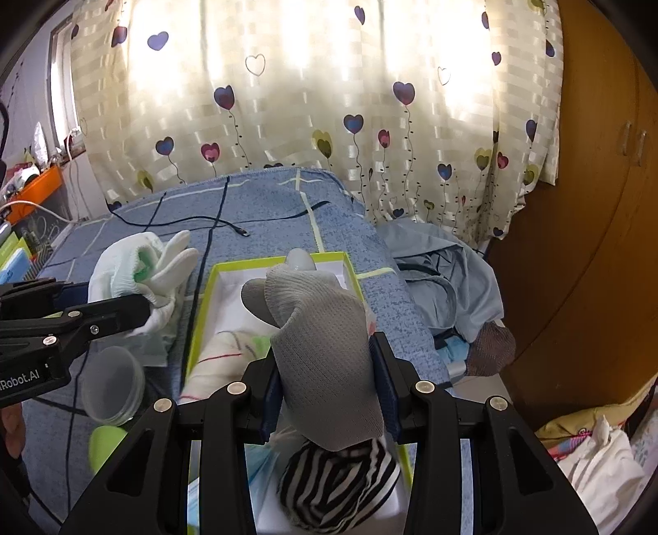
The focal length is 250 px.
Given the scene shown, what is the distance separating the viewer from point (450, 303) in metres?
0.579

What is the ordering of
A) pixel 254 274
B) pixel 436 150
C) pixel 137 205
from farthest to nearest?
1. pixel 436 150
2. pixel 137 205
3. pixel 254 274

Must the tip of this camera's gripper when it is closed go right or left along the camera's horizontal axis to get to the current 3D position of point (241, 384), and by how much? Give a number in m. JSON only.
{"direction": "left", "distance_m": 0.031}

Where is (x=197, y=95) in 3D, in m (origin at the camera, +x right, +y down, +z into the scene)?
(-0.293, -0.408, 0.407)

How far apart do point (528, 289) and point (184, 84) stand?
3.751 ft

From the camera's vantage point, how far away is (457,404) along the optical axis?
7.0 cm

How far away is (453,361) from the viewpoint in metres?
0.549

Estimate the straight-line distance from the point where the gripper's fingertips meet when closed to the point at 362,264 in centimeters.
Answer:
19.2

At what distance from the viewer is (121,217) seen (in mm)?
428

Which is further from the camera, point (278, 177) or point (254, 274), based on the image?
point (278, 177)

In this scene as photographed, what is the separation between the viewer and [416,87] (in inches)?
18.10

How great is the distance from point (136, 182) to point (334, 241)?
54.4cm

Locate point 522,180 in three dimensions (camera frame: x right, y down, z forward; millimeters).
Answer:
(562, -273, 527)

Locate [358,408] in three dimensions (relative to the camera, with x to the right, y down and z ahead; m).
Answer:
(0.013, 0.054, 0.094)

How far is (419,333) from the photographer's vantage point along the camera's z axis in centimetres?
23.7

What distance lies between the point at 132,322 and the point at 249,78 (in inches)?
20.30

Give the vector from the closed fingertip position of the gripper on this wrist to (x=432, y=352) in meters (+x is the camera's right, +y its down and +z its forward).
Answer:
(0.100, 0.036, 0.091)

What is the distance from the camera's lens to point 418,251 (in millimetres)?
614

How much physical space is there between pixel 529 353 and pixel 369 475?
2.910 ft

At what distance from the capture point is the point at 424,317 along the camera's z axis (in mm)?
574

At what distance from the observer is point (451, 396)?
70 millimetres

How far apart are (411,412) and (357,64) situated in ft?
1.917

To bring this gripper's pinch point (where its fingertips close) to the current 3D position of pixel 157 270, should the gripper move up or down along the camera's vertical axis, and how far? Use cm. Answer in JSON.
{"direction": "up", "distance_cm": 4.0}

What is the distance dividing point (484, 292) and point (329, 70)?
633mm

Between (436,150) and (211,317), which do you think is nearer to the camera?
(211,317)

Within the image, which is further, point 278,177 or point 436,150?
point 436,150

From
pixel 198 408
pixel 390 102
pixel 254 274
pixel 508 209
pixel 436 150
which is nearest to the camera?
pixel 198 408
